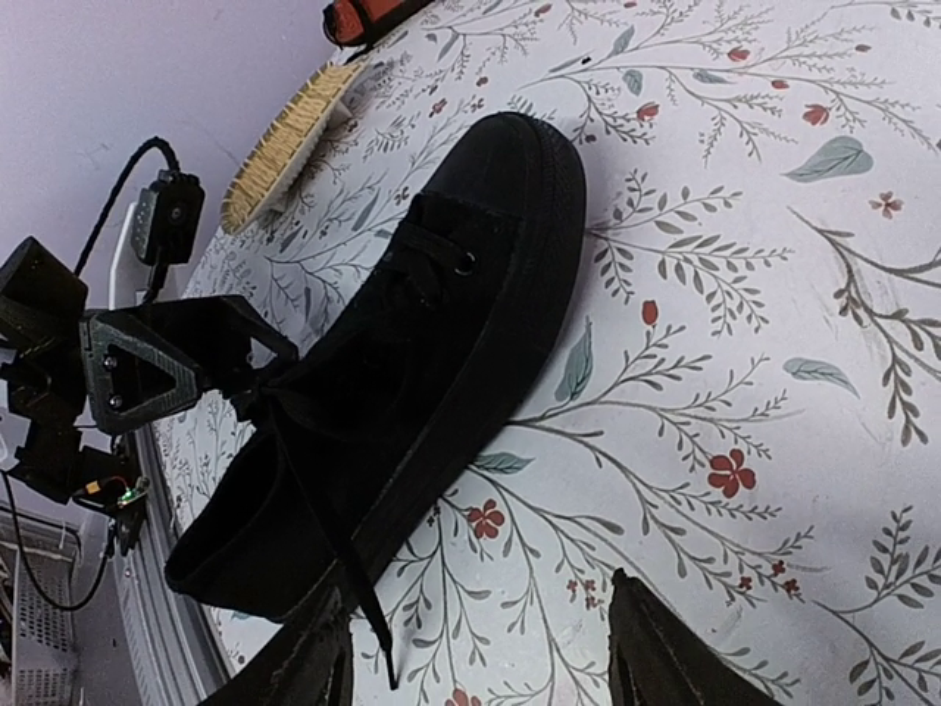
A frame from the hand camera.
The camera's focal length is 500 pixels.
Operator: Give the straight-line distance between the floral cloth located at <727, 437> and the tool tip. Report lengths in centimeters. Just the number.
Robot: 8.7
Operator: left shift needed to align gripper with the shoe located at <371, 425>?
Robot: Yes.
Operator: How far ahead of the fingertips is the shoe located at <371, 425>, measured along the gripper's pointing direction? Report lengths in centimeters. Just the number.
Robot: 9.0
